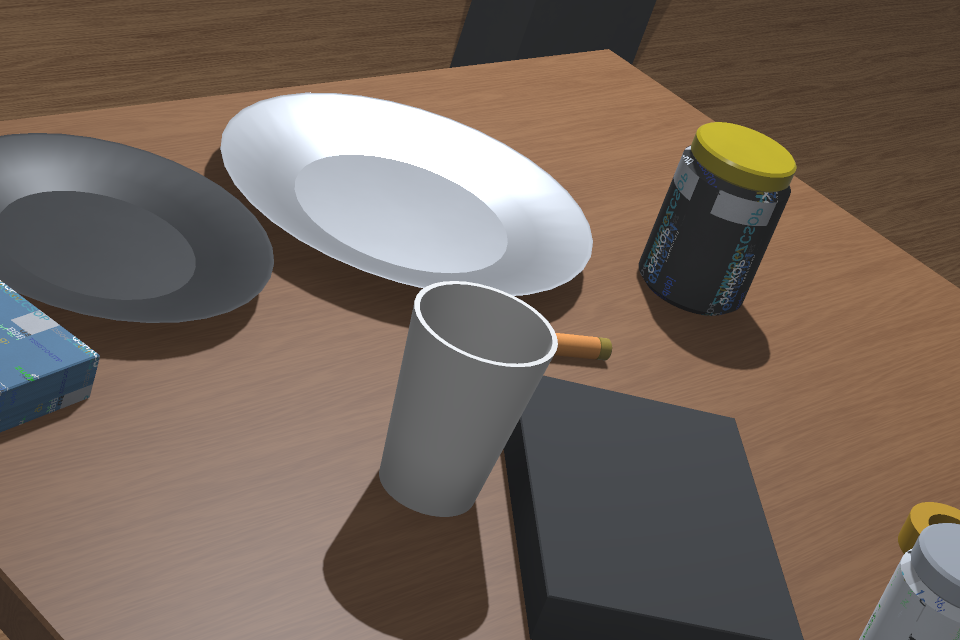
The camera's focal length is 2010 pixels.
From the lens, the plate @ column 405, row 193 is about 1418 millimetres away.
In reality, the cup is 69 millimetres wide.
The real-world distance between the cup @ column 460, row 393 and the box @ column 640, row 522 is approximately 134 millimetres.
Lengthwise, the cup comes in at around 129 millimetres.
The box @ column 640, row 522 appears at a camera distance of 1111 millimetres.
